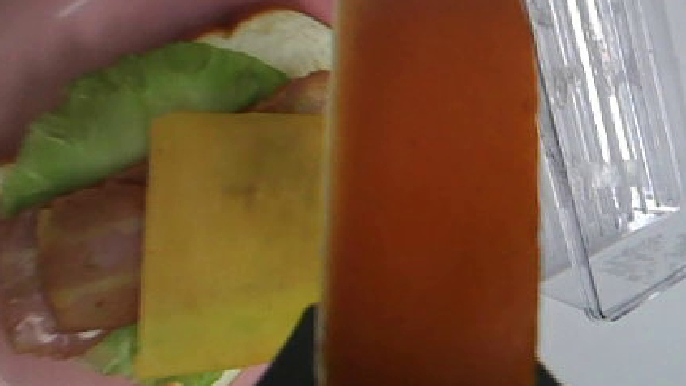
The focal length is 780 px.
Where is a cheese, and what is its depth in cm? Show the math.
Location: (235, 180)
Endpoints: (224, 368), (240, 114)
Size in pixels = √((240 - 224)² + (368 - 114)²) = 255 px
Real size ≈ 8.5 cm
Distance = focal length × real size / size in pixels = 780 × 8.5 / 255 = 26.0 cm
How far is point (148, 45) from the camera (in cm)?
28.0
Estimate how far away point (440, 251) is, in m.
0.068
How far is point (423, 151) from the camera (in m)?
0.068
